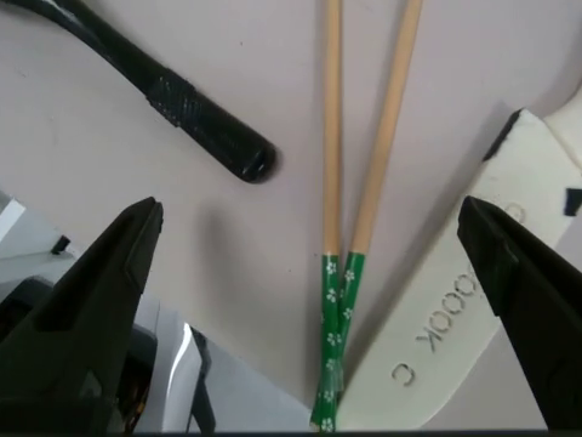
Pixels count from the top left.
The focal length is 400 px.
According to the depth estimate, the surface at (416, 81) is 19 cm from the camera.
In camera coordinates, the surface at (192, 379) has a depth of 70 cm.
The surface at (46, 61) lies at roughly 17 cm from the camera.
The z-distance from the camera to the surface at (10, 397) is 6 cm.
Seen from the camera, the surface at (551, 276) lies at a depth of 9 cm.
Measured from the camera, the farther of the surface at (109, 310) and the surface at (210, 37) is the surface at (210, 37).
